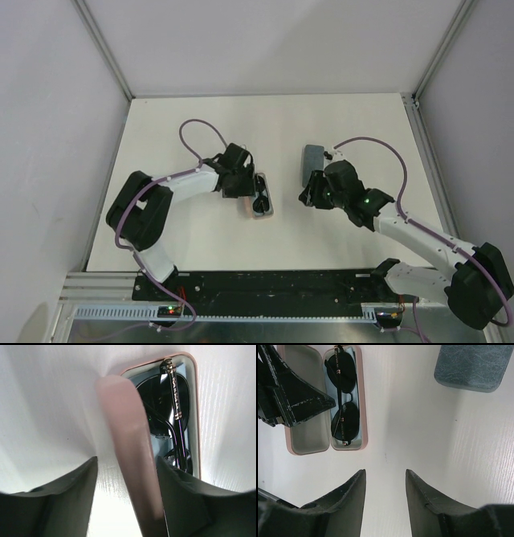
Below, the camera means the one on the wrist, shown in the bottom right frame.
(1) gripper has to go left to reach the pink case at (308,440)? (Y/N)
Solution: Y
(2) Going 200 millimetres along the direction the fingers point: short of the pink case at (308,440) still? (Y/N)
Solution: N
